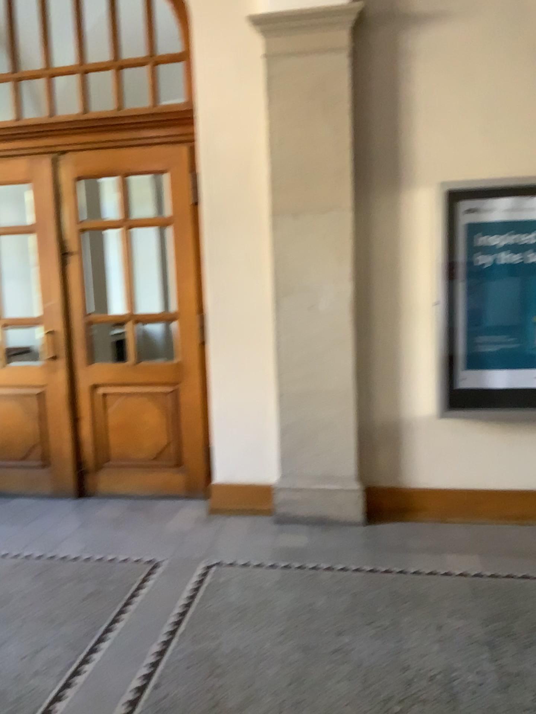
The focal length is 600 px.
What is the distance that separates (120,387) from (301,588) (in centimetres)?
213

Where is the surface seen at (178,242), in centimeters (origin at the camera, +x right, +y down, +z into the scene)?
(-65, -78, 439)

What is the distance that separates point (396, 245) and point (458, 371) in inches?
35.6

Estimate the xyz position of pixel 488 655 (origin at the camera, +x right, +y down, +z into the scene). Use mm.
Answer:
(957, 1324, 2582)

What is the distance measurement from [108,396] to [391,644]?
278cm

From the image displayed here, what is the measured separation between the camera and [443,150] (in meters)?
3.79

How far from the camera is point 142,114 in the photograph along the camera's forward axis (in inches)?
169

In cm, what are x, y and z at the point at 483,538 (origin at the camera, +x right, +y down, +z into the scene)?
(136, 119, 376)

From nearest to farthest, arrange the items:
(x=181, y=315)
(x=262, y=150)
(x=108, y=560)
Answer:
(x=108, y=560), (x=262, y=150), (x=181, y=315)

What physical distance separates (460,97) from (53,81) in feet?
9.42

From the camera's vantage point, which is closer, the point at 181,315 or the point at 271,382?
the point at 271,382

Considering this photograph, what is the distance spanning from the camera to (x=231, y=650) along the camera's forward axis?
8.77ft

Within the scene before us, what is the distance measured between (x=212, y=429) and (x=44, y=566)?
1.36 m

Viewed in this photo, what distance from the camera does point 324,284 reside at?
3920 millimetres

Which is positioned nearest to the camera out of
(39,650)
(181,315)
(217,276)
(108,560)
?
(39,650)

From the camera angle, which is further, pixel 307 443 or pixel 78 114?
pixel 78 114

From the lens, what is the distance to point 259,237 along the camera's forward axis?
395 cm

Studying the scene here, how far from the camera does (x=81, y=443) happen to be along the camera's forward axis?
184 inches

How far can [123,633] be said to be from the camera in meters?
2.82

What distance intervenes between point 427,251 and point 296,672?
249 cm

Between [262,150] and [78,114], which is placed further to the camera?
[78,114]

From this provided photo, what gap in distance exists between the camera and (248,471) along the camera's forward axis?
4.22 metres

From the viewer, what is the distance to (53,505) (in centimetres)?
456
